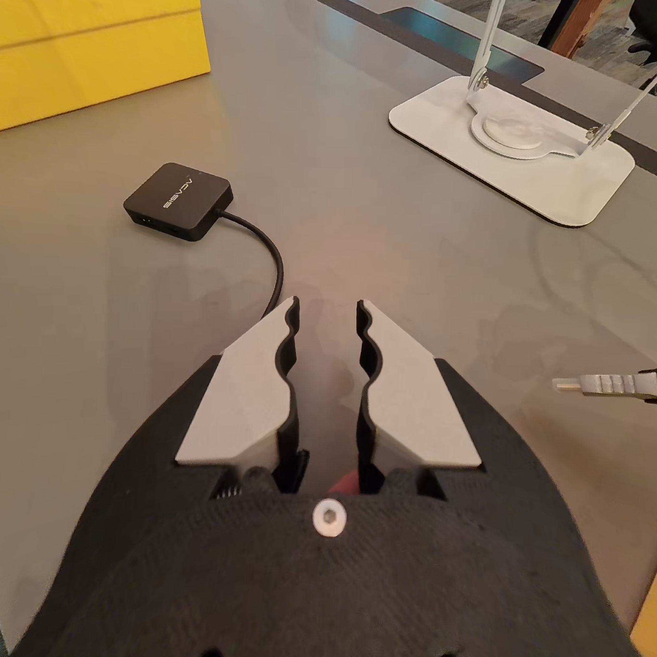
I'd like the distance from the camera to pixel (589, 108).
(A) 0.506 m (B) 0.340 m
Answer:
B
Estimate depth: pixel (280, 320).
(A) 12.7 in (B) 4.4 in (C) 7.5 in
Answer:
B
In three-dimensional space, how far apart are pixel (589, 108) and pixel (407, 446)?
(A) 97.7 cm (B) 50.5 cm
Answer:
B
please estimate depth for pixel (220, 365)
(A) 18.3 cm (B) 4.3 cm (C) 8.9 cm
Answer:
C
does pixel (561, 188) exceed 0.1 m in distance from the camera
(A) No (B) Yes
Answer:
B
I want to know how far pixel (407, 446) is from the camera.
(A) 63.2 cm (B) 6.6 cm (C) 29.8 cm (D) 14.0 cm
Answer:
B
